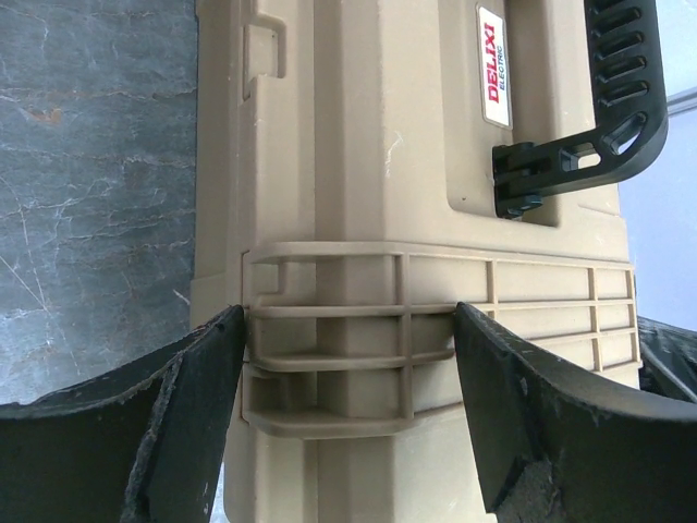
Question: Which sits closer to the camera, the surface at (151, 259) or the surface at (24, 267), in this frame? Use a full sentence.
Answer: Between the surface at (151, 259) and the surface at (24, 267), the one more in the foreground is the surface at (24, 267).

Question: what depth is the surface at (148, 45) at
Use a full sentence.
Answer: The distance between the camera and the surface at (148, 45) comes out to 30.8 cm.

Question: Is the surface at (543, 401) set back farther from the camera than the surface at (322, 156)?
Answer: nope

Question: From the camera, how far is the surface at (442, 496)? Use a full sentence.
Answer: Measured from the camera, the surface at (442, 496) is 14.1 cm away.

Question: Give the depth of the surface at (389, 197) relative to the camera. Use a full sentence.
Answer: The image puts the surface at (389, 197) at a depth of 13.8 cm.

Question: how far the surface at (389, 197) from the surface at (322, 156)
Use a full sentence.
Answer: The vector from the surface at (389, 197) to the surface at (322, 156) has a length of 2.9 cm.

